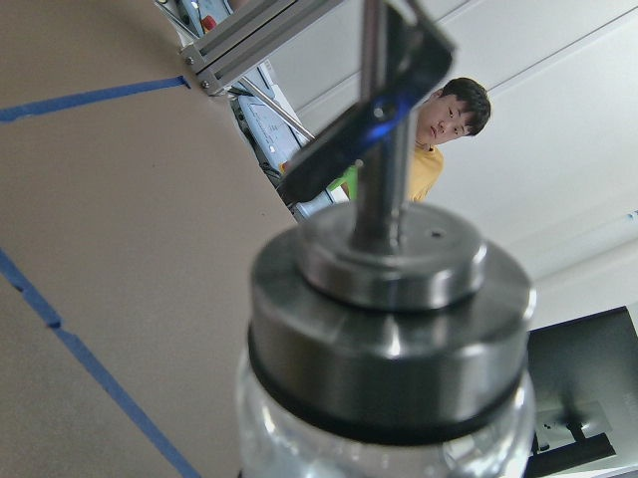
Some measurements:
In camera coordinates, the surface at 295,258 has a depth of 20 centimetres.
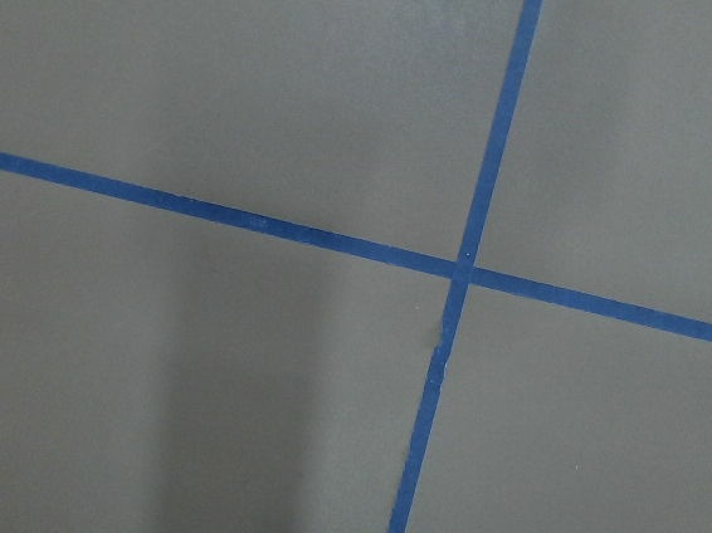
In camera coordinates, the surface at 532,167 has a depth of 33 centimetres.
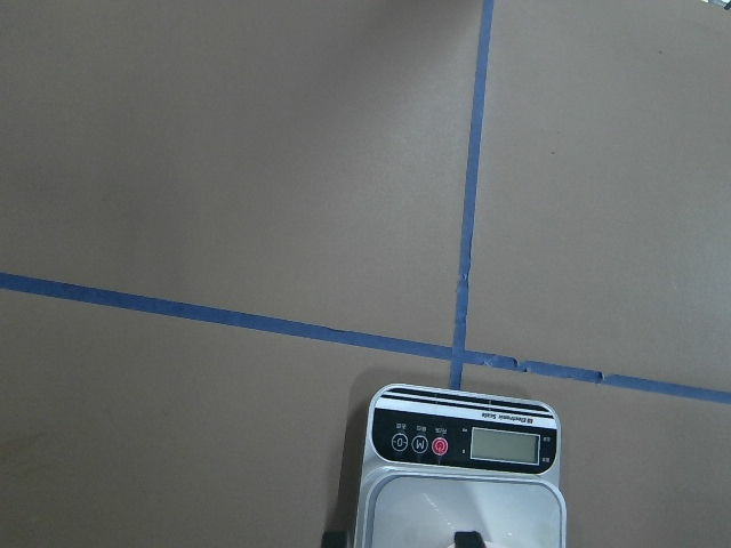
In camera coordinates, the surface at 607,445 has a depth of 42 centimetres.
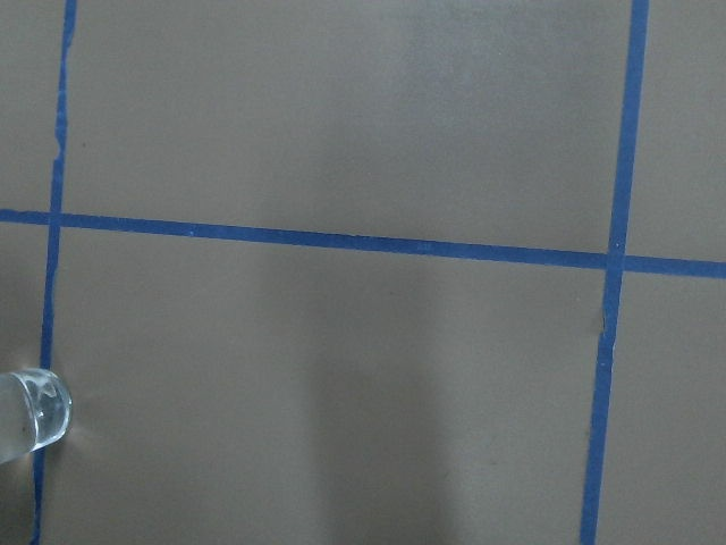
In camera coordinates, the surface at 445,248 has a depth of 35 centimetres.
